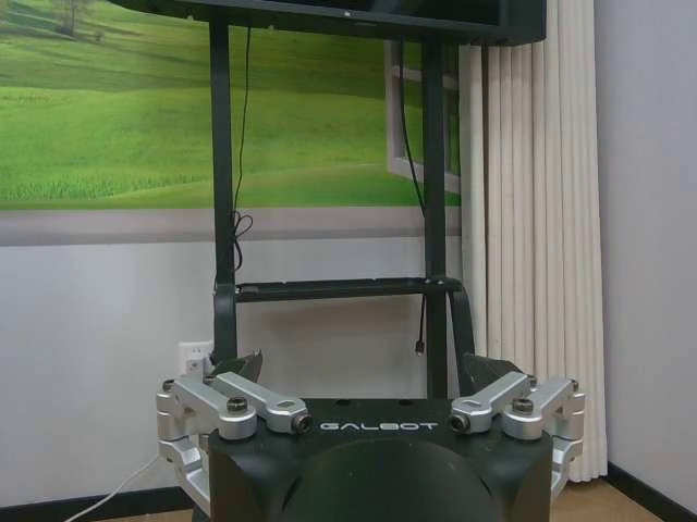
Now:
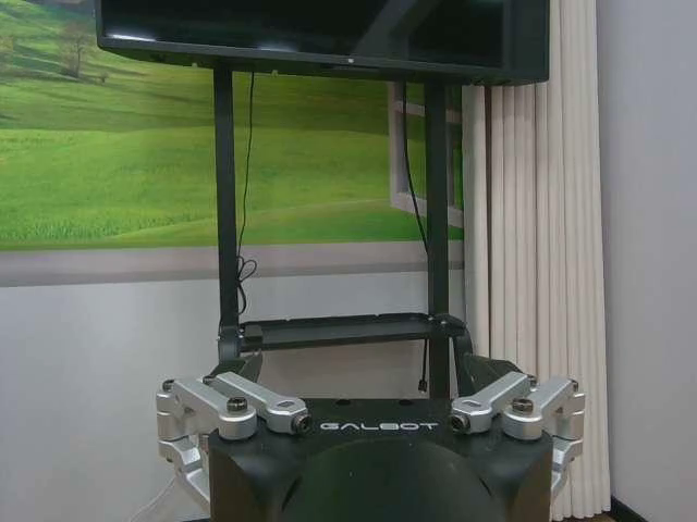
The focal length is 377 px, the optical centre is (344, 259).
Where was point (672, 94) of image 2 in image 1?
[671, 51]
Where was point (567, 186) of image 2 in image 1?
[565, 150]
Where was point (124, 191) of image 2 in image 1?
[120, 152]
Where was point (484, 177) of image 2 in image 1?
[481, 140]
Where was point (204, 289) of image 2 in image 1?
[199, 251]
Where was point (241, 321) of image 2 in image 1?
[237, 280]
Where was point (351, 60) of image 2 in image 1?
[348, 13]
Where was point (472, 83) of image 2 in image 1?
[469, 42]
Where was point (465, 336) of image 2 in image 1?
[462, 294]
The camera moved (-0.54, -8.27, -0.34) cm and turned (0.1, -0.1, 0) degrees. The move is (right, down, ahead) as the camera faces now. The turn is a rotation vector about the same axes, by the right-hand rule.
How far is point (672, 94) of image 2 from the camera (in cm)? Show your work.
Match in image 1: (671, 51)
Lens distortion: small
Without the rotation = (671, 51) rotated by (-0.1, 0.1, 0) degrees = (672, 52)
Parallax in y = 52 − 94 = -42 px
Pixels from centre = 52 − 259 = -207 px
Depth = (focal length × move down − pixels from centre × move ahead) ÷ parallax = (377 × (-8.27) − (-207) × (-0.34)) ÷ (-42) = (-3117.79 − 70.38) ÷ (-42) = -3188.17 ÷ (-42) = 75.9 cm
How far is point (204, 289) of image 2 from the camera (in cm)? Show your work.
Match in image 1: (199, 251)
Lens distortion: small
Without the rotation = (199, 251) rotated by (-0.1, 0.1, 0) degrees = (200, 252)
Parallax in y = 252 − 289 = -37 px
Pixels from centre = 252 − 259 = -7 px
Depth = (focal length × move down − pixels from centre × move ahead) ÷ parallax = (377 × (-8.27) − (-7) × (-0.34)) ÷ (-37) = (-3117.79 − 2.38) ÷ (-37) = -3120.17 ÷ (-37) = 84.3 cm
